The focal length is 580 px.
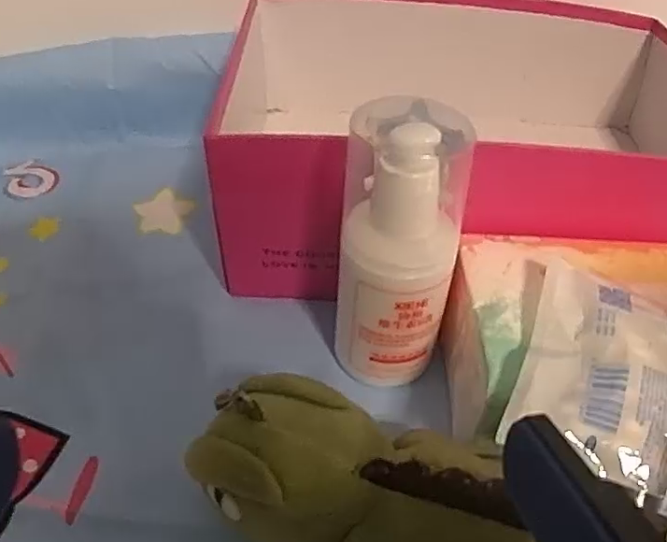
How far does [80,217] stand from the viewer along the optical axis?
0.319 m

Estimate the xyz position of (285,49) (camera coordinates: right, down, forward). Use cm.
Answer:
(-2.9, -14.4, 35.4)

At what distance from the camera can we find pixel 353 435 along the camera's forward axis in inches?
6.47

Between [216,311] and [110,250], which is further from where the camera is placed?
[110,250]

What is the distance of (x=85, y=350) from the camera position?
0.812 ft

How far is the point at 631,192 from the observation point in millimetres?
229

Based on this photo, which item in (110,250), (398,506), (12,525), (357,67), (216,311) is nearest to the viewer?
(398,506)

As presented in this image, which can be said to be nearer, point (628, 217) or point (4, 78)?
point (628, 217)

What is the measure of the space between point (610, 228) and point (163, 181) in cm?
25.9

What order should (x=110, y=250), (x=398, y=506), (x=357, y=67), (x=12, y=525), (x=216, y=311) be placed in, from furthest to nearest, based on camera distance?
(x=357, y=67) > (x=110, y=250) > (x=216, y=311) > (x=12, y=525) > (x=398, y=506)

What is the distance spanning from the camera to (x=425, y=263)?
0.656 ft

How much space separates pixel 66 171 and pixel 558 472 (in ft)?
1.179

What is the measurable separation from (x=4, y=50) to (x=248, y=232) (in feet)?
0.997

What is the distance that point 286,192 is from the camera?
0.745 feet

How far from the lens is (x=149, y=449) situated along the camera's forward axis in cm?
21.4

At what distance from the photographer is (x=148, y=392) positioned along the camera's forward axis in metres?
0.234

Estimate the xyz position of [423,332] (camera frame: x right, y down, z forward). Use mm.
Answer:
(35, 24, 222)

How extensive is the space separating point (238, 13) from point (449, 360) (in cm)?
28.4

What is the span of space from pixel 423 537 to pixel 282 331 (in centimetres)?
13.6

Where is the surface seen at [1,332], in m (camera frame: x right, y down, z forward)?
(-0.163, 0.031, 0.249)

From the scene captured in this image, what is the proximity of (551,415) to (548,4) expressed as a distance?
292mm

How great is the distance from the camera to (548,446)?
0.318ft

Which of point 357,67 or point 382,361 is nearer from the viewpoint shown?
point 382,361
